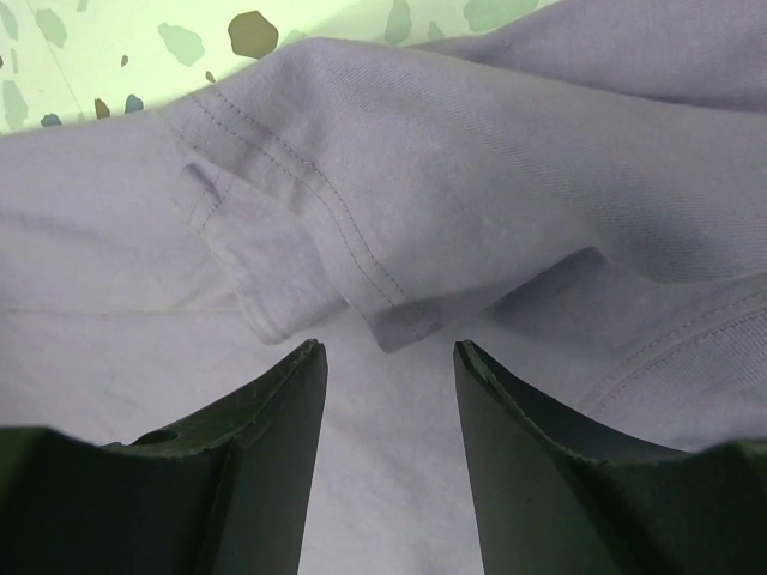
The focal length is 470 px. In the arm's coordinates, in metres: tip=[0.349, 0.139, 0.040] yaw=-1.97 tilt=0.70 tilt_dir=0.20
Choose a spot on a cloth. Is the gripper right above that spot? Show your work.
Cloth: at (539, 191)
Where the gripper would land: (406, 336)
Error right in the image ≈ 0.042 m
Error up in the image ≈ 0.051 m
Image right, in the arm's axes = (cos(yaw), sin(yaw)) = (cos(-1.97), sin(-1.97)) = (-0.389, -0.921)
Image up, in the arm's axes = (-sin(yaw), cos(yaw)) = (0.921, -0.389)
Move = error right * image right + error up * image up = 0.042 * (-0.389, -0.921) + 0.051 * (0.921, -0.389) = (0.031, -0.059) m
New position = tip + move = (0.349, 0.139) + (0.031, -0.059) = (0.380, 0.080) m
Length of the move = sqrt(0.031^2 + (-0.059)^2) = 0.067 m
Lined up (within 0.02 m)? 0.067 >= 0.02, so no
